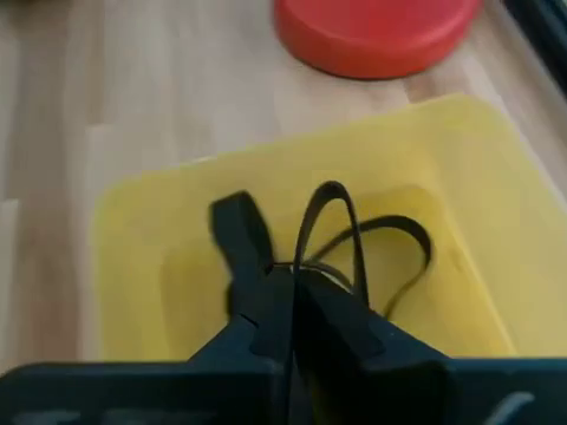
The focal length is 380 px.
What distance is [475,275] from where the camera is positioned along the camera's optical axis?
0.203 m

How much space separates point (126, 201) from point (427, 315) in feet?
0.596

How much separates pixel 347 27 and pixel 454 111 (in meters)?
0.085

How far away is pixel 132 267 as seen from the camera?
0.214 m

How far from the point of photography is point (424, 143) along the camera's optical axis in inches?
9.35

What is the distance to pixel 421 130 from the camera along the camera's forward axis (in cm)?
24.1

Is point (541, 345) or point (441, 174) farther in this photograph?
point (441, 174)

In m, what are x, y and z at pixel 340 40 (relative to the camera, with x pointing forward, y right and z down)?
(0.246, 0.036, -0.109)

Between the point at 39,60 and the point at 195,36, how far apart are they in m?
0.122

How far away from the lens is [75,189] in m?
0.236

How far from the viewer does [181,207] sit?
228 millimetres

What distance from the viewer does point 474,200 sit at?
0.219 metres

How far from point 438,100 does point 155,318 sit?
21.5 cm

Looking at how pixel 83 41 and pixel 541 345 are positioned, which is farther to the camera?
pixel 83 41

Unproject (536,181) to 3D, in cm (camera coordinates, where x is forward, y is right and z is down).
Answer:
(21.5, 13.7, -1.7)

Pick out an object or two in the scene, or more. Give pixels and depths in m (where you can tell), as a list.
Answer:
- thin black rubber band (367, 255)
- shallow translucent yellow plastic bin (468, 154): 0.232 m

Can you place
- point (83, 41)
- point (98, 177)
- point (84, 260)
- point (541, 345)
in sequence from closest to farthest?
point (541, 345) < point (84, 260) < point (98, 177) < point (83, 41)

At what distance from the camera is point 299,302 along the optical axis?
9.0 cm
